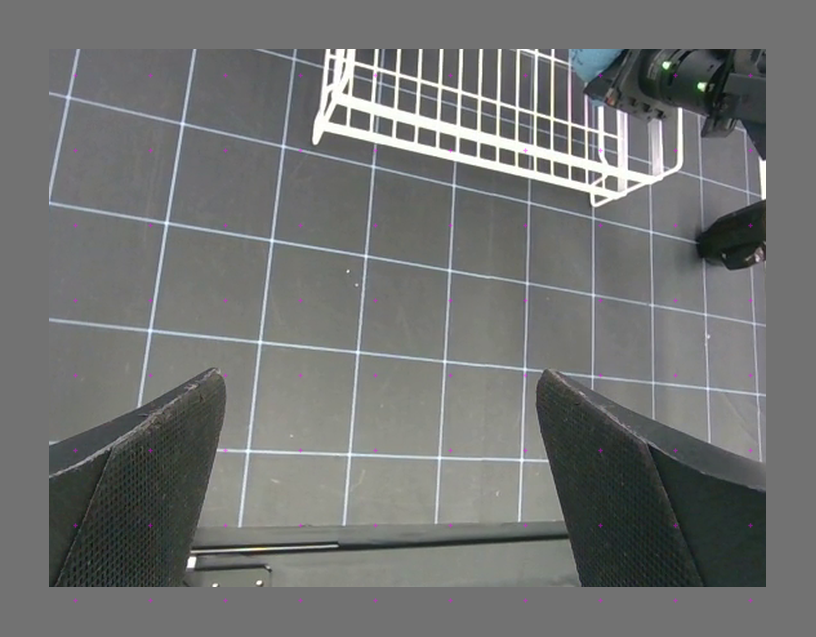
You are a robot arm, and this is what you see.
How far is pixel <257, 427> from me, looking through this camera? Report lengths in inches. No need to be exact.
20 inches.
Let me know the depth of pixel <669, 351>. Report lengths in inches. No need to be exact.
28 inches.
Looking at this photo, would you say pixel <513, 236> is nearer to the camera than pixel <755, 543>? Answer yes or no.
No.
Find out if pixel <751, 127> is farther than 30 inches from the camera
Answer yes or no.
No.
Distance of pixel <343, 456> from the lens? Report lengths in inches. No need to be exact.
21 inches.
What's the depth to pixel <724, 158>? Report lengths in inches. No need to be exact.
32 inches.
